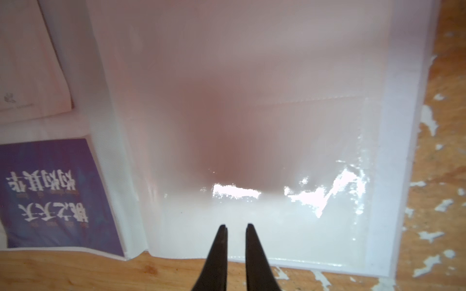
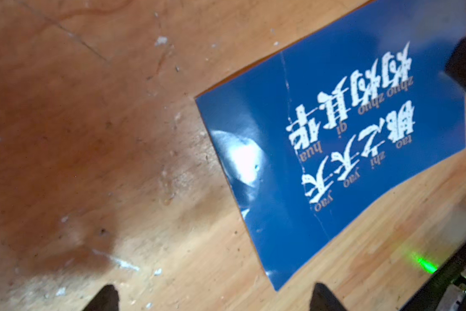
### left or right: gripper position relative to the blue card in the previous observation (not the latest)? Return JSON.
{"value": "right"}

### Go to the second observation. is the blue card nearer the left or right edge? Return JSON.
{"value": "right"}

